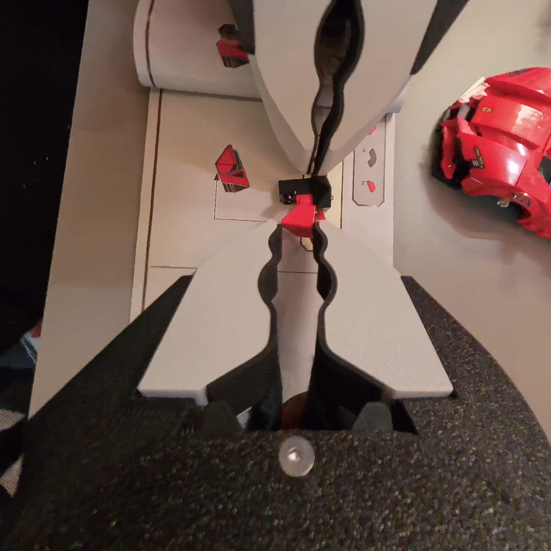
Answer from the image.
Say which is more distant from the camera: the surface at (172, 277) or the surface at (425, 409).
the surface at (172, 277)
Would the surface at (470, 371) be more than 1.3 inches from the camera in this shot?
yes
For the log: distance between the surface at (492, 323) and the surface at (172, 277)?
about 6.4 inches
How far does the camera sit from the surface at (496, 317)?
about 6.0 inches
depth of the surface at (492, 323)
about 6.0 inches
